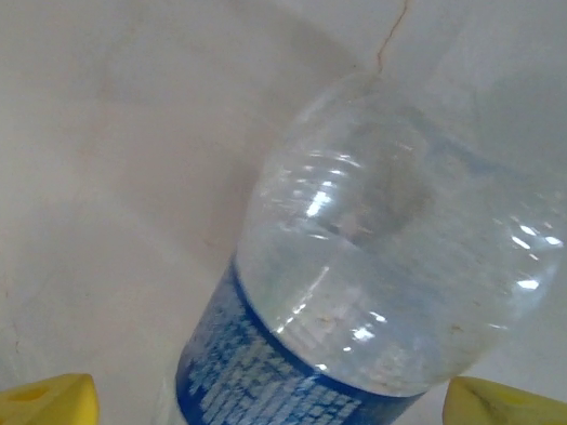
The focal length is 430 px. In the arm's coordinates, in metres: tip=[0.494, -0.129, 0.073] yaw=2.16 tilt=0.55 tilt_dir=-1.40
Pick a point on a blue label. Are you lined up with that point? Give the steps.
Blue label: pixel (280, 423)
Where the gripper would land: (271, 396)
Error right in the image ≈ 0.004 m
Error up in the image ≈ -0.003 m
Image right, in the arm's axes = (cos(yaw), sin(yaw)) = (cos(2.16), sin(2.16)) = (-0.556, 0.831)
Image up, in the arm's axes = (-sin(yaw), cos(yaw)) = (-0.831, -0.556)
Move = error right · image right + error up · image up = 0.004 · (-0.556, 0.831) + (-0.003) · (-0.831, -0.556) = (0.000, 0.005) m
Goal = tip + move = (0.494, -0.129) + (0.000, 0.005) = (0.494, -0.124) m
Distance to move = √(0.000² + 0.005²) = 0.005 m
Lined up (within 0.02 m)? 0.005 < 0.02, so yes
